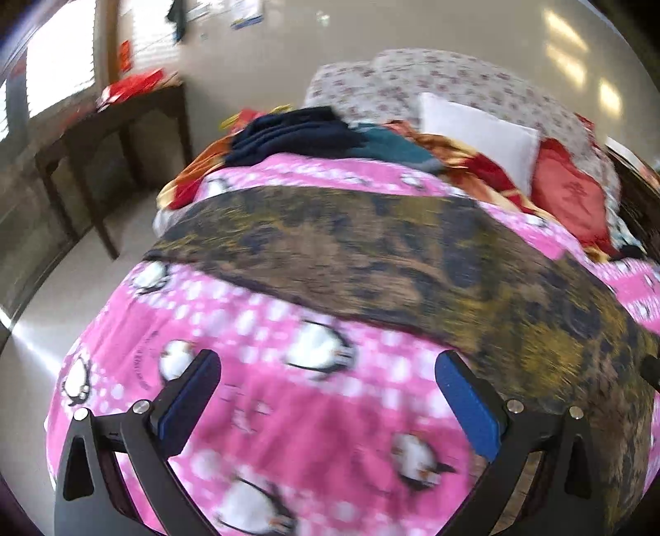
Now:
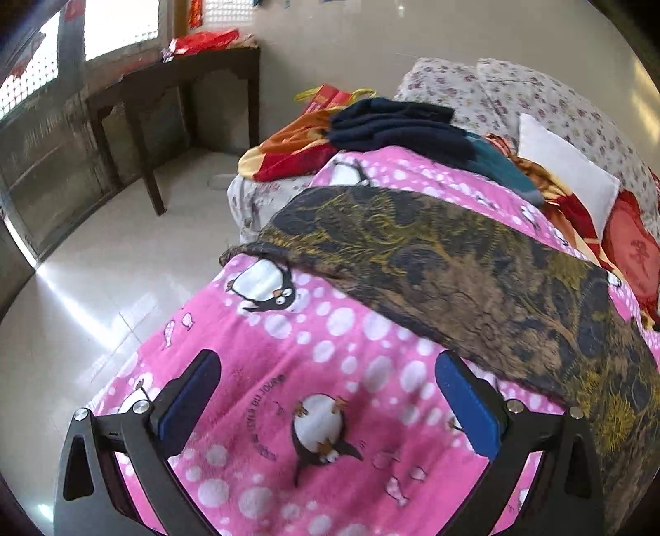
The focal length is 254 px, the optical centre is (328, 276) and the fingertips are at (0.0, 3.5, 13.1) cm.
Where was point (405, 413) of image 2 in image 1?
[242, 352]
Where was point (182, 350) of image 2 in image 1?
[102, 328]
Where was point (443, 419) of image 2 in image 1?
[278, 357]
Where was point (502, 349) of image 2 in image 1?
[338, 292]
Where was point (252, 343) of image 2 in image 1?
[140, 314]
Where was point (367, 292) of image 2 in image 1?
[210, 265]
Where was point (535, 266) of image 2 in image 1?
[377, 215]
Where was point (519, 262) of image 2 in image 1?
[358, 217]
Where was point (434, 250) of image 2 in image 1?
[274, 226]
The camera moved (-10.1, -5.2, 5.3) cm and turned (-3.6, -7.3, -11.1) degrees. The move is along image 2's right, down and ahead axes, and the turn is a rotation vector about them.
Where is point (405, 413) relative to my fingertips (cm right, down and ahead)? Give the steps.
In image 1: (242, 352)
Lens distortion: too large to triangulate
Depth: about 14.0 cm
Right of the camera: about 4.9 cm
Down from the camera: about 8.7 cm
From the fingertips = (right, down, depth) - fingertips = (4.9, 8.7, 14.0) - (0.0, 3.5, 13.1) = (4.9, 5.2, 0.9) cm
Would the fingertips close on that exact spot? no
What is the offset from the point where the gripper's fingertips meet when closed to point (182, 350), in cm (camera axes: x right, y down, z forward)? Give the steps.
In image 1: (102, 328)
Lens distortion: too large to triangulate
Depth: about 14.3 cm
Right of the camera: about -9.6 cm
Down from the camera: about 4.8 cm
From the fingertips = (right, down, depth) - fingertips = (-9.6, 4.8, 14.3) - (0.0, 3.5, 13.1) = (-9.6, 1.3, 1.2) cm
Would the fingertips close on that exact spot? no
